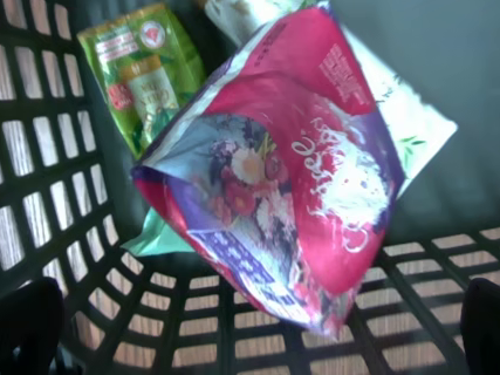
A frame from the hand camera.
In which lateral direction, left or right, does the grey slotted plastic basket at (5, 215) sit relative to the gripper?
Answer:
left
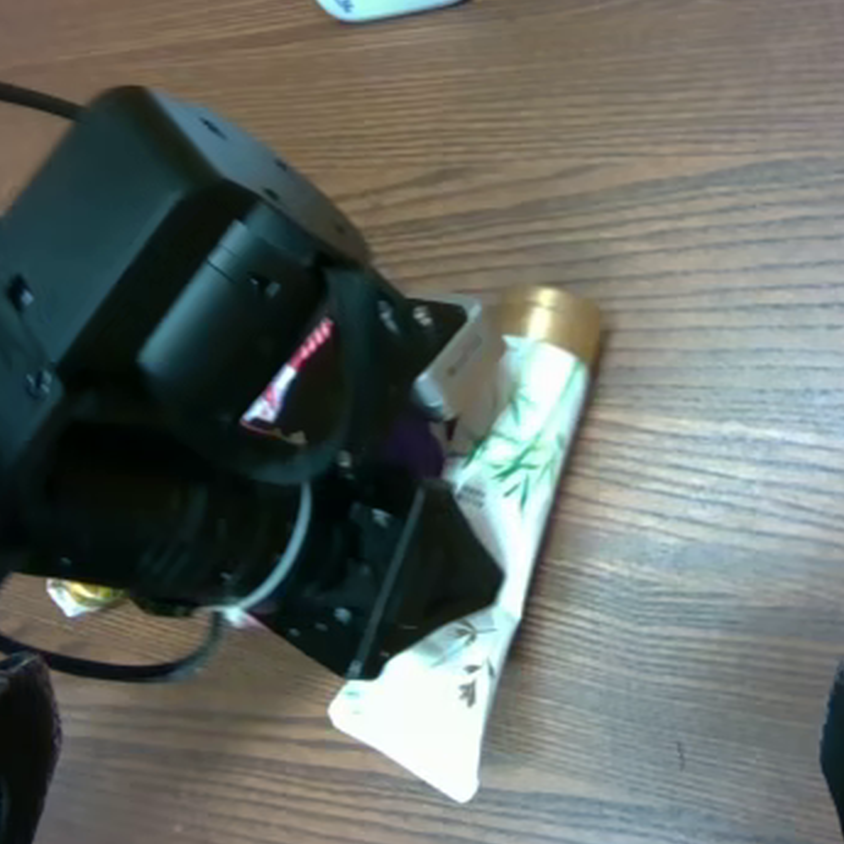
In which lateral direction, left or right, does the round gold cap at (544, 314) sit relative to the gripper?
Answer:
right
